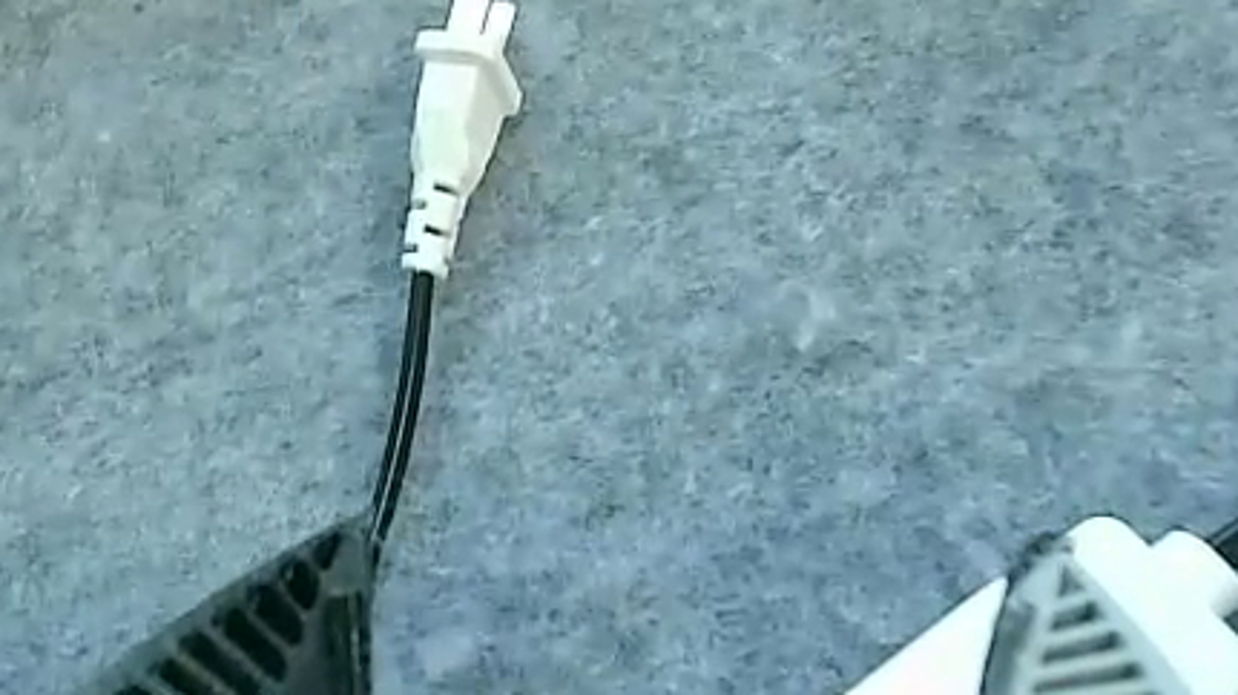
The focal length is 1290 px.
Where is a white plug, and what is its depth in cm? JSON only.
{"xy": [466, 90], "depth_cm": 21.6}
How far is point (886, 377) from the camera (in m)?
0.19
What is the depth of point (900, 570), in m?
0.18
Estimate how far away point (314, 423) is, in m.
0.21
